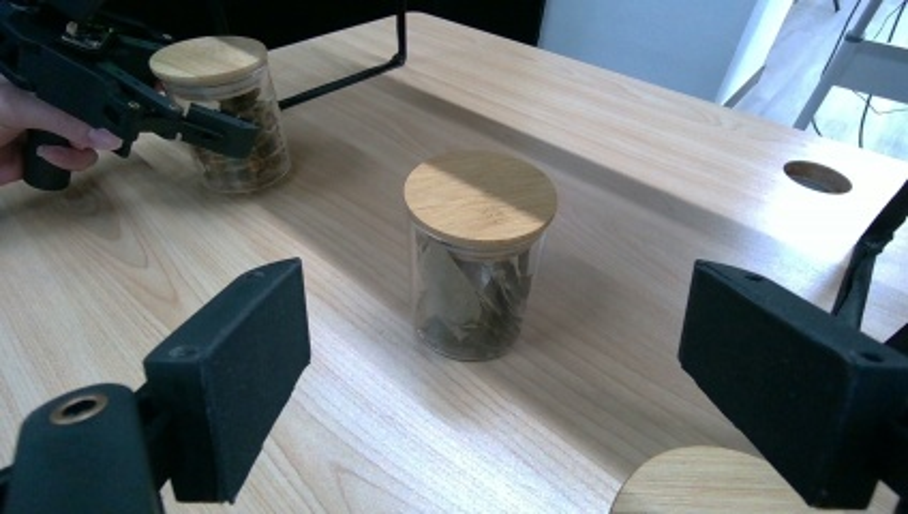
Suppose the image is a map with north at the top. Is the round wooden lid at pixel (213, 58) north of the jar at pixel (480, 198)?
Yes.
Listing the jar and the round wooden lid by position from left to right, someone accidentally reversed the order. Which ended up first, the round wooden lid or the jar?
The jar.
Moving a pointer rightward across the image, is the jar reached after the round wooden lid?
Yes.
Which is safer from a crop that removes the bottom part of the photo, the jar or the round wooden lid?
The round wooden lid.
